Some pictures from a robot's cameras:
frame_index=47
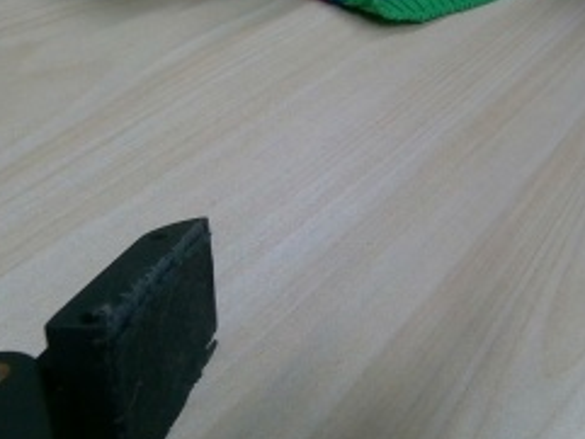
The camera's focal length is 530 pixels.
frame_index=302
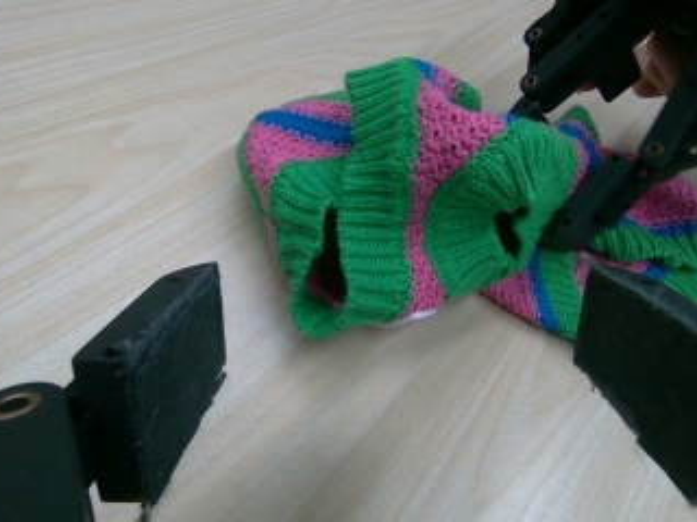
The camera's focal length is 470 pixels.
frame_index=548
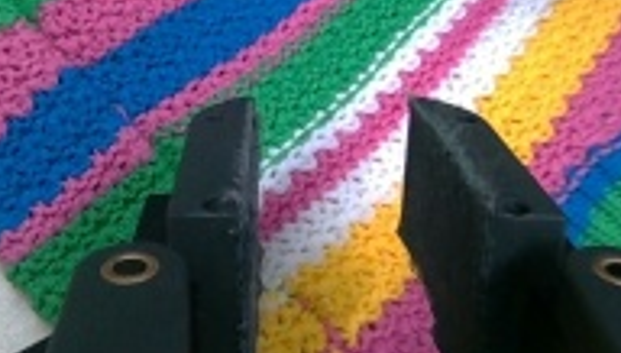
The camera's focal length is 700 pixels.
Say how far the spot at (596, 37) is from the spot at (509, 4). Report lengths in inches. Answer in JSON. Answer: {"estimate_in": 0.8}
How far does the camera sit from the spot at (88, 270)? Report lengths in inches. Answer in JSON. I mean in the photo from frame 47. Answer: {"estimate_in": 5.7}
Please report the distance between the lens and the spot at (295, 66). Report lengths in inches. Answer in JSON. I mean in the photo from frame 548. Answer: {"estimate_in": 5.3}
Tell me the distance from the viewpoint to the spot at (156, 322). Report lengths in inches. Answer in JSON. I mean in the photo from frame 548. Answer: {"estimate_in": 2.5}
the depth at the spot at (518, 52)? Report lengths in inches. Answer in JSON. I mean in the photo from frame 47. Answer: {"estimate_in": 8.4}
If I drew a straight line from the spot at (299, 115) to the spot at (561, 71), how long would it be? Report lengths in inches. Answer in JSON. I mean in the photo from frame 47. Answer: {"estimate_in": 4.6}
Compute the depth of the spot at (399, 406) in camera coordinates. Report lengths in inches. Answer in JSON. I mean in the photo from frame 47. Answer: {"estimate_in": 5.1}
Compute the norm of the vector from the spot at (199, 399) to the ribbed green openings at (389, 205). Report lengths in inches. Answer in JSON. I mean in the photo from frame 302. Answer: {"estimate_in": 3.2}
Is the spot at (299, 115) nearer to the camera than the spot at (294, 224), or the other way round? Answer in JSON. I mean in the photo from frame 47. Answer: {"estimate": "spot at (294, 224)"}
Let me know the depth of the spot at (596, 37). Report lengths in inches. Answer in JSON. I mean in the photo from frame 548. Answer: {"estimate_in": 5.9}
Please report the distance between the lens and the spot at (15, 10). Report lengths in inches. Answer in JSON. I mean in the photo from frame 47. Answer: {"estimate_in": 7.8}
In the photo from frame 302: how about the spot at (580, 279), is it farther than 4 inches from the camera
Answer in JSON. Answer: {"estimate": true}
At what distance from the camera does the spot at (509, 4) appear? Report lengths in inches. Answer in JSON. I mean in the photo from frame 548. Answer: {"estimate_in": 5.9}
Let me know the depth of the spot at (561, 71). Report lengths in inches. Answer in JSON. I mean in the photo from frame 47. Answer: {"estimate_in": 8.2}
